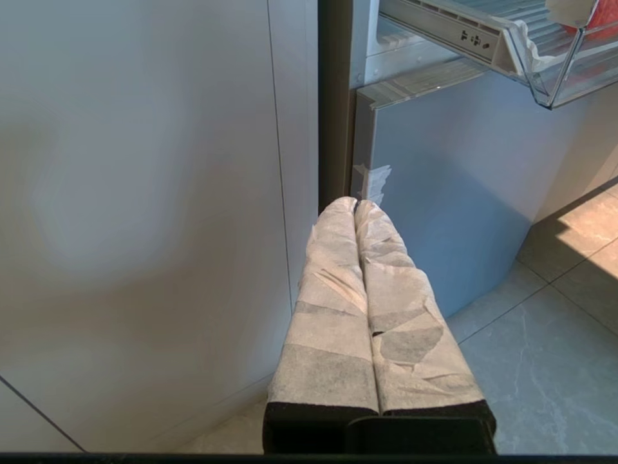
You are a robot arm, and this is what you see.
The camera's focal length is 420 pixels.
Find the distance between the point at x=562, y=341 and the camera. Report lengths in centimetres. ~117.1 centimeters.
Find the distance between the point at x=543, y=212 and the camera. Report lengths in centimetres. ~132.2 centimeters.
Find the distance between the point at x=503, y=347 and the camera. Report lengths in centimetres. ~115.8 centimeters.
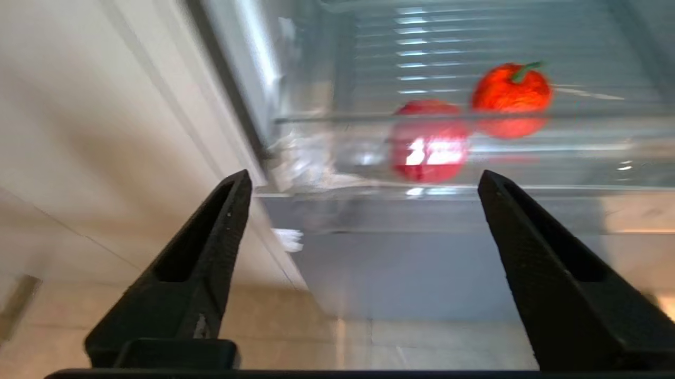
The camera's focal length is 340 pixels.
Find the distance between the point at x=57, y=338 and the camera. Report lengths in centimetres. ~110.4 centimeters.
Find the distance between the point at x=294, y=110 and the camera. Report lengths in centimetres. ~39.1 centimeters.
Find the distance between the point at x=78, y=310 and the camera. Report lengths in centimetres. ~115.0 centimeters.
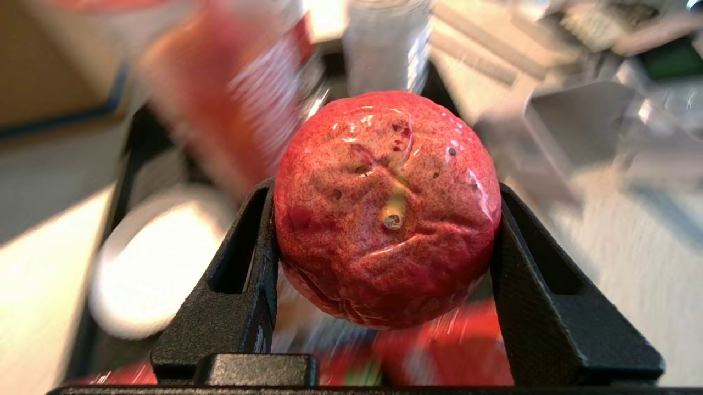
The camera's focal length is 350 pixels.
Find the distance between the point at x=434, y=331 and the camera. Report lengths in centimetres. ~21.5 centimeters.
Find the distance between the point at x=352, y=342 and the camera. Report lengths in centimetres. ~21.8 centimeters.
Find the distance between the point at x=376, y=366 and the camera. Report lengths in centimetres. ~20.9 centimeters.
